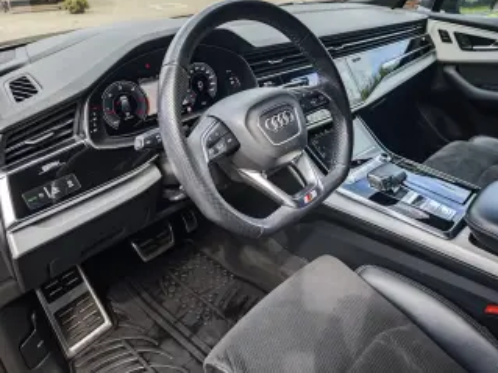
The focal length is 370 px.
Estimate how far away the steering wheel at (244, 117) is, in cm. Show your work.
Edge pixels: (251, 0), (251, 237)
Physical size ≈ 39.1 cm
Size in the image = 237 - 0 = 237 px
Depth = focal length · physical size / size in the image = 370 · 39.1 / 237 = 61.0 cm
